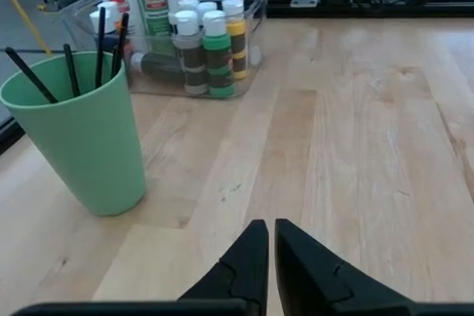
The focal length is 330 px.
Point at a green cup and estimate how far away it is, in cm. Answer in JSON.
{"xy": [81, 139], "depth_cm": 22.7}
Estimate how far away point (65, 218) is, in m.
0.30
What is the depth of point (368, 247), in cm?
25.0
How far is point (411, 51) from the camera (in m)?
0.49
